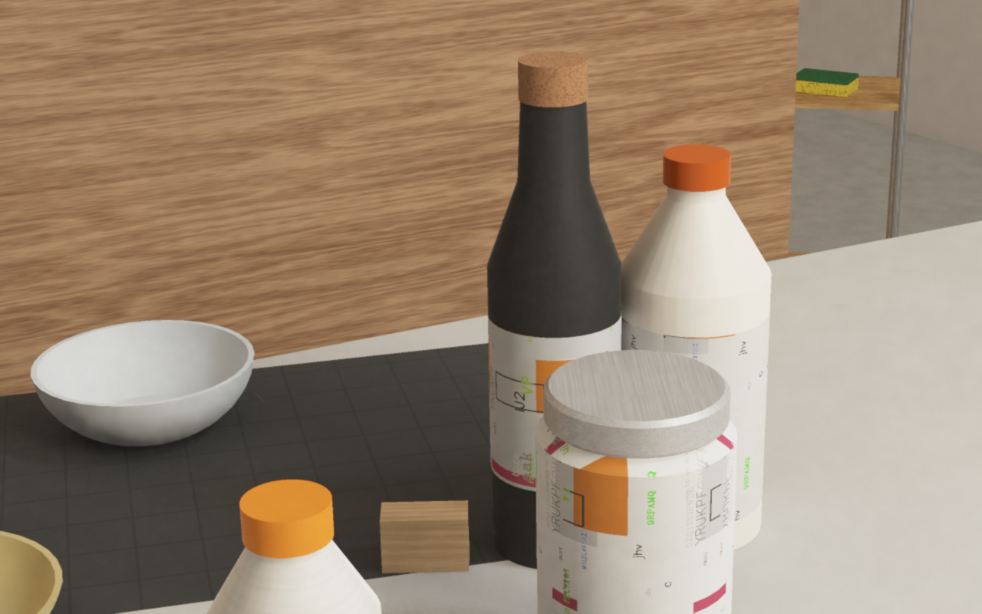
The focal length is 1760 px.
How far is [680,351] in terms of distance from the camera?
77.9cm

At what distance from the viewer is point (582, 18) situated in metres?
1.469

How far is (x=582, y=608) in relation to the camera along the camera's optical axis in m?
0.665

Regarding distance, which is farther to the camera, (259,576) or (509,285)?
(509,285)

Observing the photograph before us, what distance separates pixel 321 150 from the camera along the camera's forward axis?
140.6cm

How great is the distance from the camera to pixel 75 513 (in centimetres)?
86.6

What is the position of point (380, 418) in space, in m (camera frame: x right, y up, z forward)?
(-0.060, -0.061, 0.962)

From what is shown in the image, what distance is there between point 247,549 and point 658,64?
1009 millimetres

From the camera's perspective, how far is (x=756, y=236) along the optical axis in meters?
1.621

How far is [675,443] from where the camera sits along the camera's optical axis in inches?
25.11

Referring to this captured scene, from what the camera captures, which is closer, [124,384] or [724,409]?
[724,409]

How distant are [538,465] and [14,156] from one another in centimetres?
75.2

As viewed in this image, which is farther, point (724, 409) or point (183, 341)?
point (183, 341)

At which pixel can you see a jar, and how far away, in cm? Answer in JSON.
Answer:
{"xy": [635, 486], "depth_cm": 63.9}

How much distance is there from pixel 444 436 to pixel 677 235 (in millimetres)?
221

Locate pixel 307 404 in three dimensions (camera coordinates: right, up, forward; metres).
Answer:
(-0.103, -0.055, 0.981)

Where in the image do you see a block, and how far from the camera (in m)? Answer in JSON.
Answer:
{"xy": [424, 536], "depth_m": 0.799}

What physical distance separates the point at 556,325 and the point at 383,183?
27.43 inches

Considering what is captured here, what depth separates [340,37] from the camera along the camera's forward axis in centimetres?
138.2
